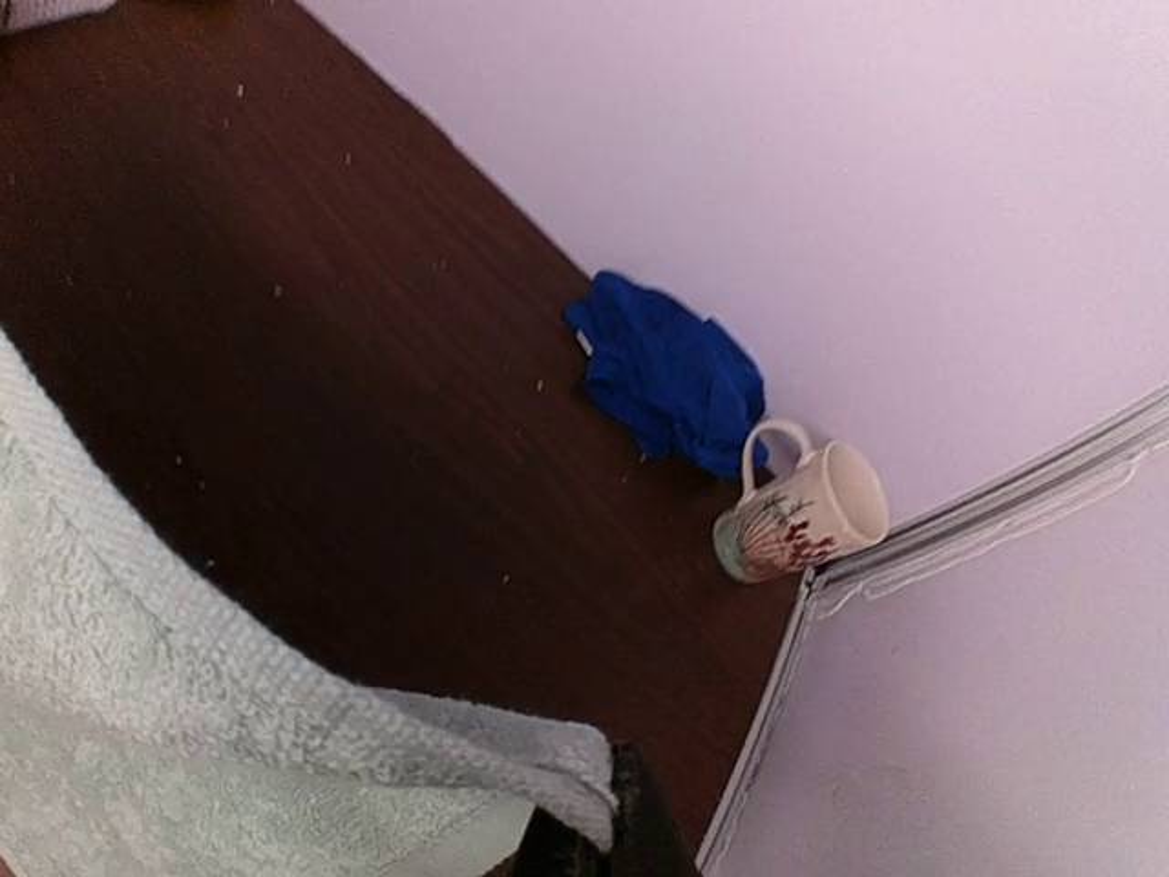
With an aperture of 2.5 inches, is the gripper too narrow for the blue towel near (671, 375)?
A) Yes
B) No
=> A)
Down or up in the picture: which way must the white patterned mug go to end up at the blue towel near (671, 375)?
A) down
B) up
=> B)
